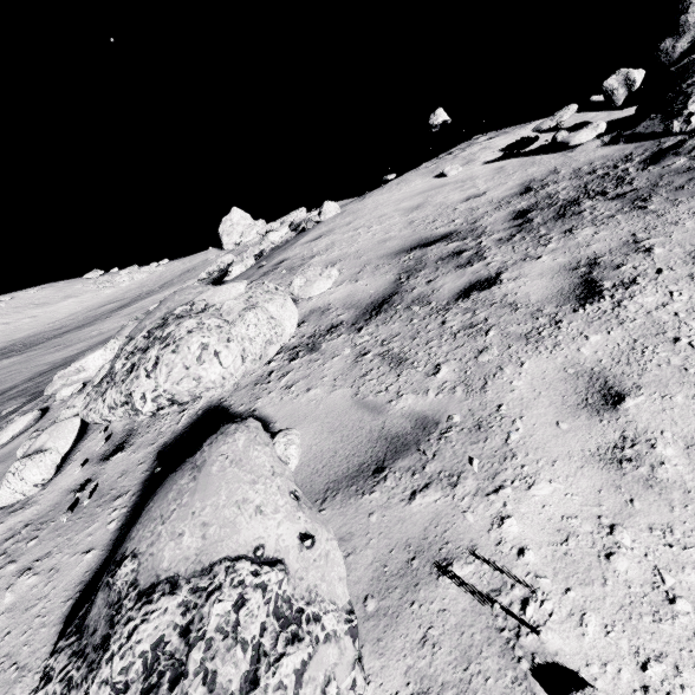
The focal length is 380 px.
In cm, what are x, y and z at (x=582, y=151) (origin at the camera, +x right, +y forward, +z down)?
(471, 746, -393)

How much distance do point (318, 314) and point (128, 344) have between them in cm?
211

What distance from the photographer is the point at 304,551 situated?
165cm

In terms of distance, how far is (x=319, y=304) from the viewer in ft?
16.5

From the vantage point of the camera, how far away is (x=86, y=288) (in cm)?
3355

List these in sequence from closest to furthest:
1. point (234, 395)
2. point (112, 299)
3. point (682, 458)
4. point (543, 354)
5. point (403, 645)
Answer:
1. point (403, 645)
2. point (682, 458)
3. point (543, 354)
4. point (234, 395)
5. point (112, 299)

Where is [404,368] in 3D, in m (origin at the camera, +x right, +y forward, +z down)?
(0.48, 3.13, 0.17)

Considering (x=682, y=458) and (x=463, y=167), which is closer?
(x=682, y=458)

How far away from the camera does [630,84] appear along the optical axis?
22.9 ft

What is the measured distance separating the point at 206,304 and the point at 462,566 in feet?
10.7

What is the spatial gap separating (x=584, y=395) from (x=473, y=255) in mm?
3019

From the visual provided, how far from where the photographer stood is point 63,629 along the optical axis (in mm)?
2073

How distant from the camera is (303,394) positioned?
338cm

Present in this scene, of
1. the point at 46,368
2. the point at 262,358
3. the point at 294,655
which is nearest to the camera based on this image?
the point at 294,655

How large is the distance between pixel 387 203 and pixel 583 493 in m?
8.67

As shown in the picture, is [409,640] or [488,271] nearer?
[409,640]

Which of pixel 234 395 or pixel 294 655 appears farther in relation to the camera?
pixel 234 395

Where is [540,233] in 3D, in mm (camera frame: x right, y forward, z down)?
(2424, 4687, -1435)

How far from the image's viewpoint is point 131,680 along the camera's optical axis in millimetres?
1397

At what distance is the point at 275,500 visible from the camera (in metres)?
1.87

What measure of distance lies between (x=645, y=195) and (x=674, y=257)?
6.65ft

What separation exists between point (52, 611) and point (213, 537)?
1.34 metres

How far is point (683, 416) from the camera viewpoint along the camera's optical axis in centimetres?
187
